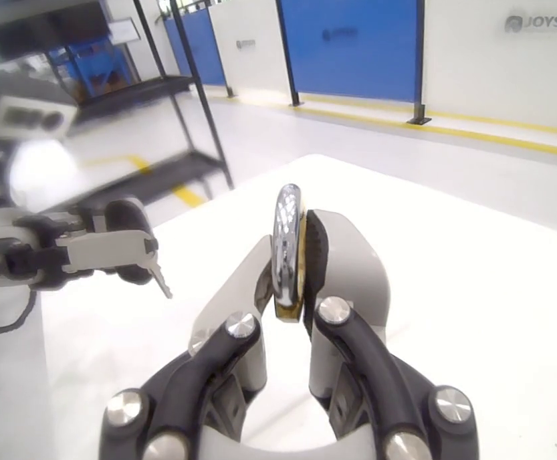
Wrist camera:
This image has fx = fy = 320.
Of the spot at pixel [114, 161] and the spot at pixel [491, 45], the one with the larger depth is the spot at pixel [114, 161].
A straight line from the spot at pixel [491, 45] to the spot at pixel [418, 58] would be 1.5 feet long.
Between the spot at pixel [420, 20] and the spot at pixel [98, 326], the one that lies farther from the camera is the spot at pixel [420, 20].
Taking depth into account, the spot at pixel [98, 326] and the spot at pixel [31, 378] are 3.2 feet apart.
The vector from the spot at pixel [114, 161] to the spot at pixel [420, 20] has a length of 7.7 feet.
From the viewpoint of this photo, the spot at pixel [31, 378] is 3.6 feet away.
